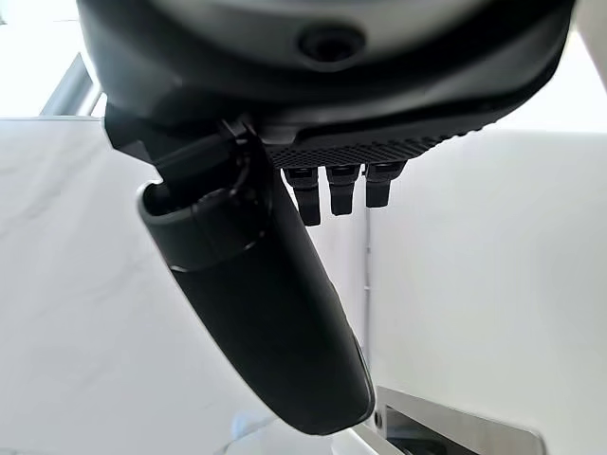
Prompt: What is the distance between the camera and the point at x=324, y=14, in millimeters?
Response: 40 millimeters

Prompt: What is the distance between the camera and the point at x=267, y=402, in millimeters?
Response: 82 millimeters

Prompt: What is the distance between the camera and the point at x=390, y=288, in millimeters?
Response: 535 millimeters

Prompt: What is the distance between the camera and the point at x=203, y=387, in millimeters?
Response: 577 millimeters

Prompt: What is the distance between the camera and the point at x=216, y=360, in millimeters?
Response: 595 millimeters

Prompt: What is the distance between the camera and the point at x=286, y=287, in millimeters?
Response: 68 millimeters

